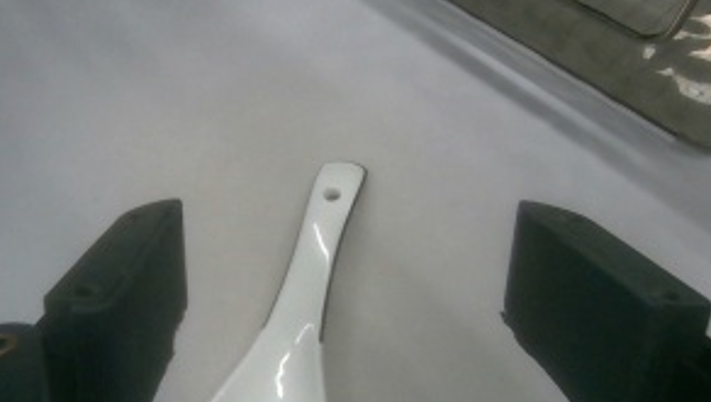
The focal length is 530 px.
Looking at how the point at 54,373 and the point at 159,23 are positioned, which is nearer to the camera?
the point at 54,373

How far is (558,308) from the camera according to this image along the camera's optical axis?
8.9 cm

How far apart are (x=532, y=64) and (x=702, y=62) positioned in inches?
2.39

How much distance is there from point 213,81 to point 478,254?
0.132m

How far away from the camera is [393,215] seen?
191 millimetres

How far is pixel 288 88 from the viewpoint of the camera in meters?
0.222

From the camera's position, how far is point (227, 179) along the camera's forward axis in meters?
0.202

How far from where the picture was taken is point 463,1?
0.750 ft

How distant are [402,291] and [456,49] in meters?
0.108

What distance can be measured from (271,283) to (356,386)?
44mm

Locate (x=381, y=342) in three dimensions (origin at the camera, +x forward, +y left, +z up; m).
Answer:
(0.170, -0.008, -0.045)

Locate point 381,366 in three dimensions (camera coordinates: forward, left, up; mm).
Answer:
(167, -7, -51)

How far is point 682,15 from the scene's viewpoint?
0.541ft

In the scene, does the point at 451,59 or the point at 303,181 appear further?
the point at 451,59

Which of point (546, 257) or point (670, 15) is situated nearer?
point (546, 257)

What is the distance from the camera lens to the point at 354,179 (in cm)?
19.3

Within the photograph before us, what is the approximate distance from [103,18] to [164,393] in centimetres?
18.7

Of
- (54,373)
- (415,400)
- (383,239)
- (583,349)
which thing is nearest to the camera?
(54,373)

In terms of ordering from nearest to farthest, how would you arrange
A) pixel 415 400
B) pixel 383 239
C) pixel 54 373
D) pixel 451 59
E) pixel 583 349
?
1. pixel 54 373
2. pixel 583 349
3. pixel 415 400
4. pixel 383 239
5. pixel 451 59

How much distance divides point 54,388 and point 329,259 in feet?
0.376

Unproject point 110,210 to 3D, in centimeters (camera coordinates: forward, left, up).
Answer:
(19.8, 9.6, -0.4)

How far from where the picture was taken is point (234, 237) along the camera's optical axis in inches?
7.48

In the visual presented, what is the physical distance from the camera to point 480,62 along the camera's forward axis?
0.729 feet
